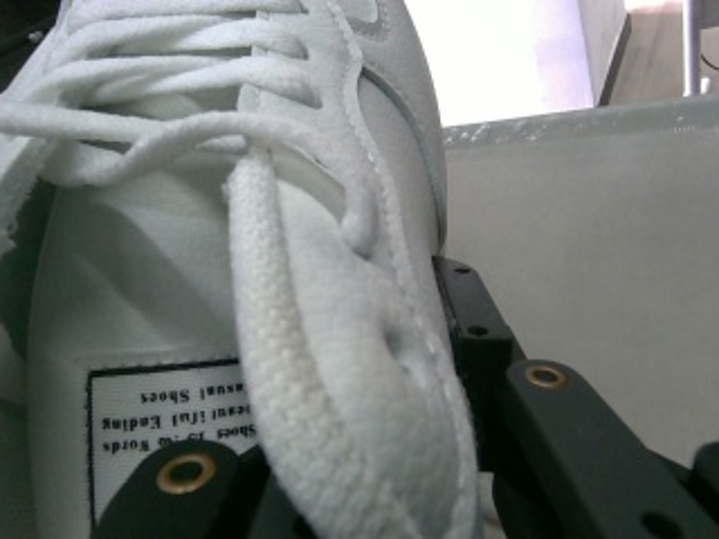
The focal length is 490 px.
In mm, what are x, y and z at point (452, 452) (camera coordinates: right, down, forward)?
(12, 23, 61)

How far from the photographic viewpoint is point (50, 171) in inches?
3.40

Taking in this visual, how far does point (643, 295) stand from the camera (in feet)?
0.691

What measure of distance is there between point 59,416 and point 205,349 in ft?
0.097

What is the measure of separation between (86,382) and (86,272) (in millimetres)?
21

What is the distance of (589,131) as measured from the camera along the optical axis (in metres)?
0.302

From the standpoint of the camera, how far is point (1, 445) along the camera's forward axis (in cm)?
9.4

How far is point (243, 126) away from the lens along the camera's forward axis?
0.078m

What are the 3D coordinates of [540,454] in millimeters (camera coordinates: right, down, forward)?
(23, 23, 61)

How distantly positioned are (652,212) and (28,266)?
0.256m

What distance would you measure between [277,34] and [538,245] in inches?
8.00

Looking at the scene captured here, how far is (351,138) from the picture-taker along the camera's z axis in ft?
0.276

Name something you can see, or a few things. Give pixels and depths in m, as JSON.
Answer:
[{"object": "tongue label", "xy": [162, 423], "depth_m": 0.090}]

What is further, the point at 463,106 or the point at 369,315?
the point at 463,106

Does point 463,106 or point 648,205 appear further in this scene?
point 463,106

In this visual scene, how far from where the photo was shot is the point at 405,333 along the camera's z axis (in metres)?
0.067

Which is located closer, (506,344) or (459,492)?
(459,492)

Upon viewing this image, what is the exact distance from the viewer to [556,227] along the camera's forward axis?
0.261 m
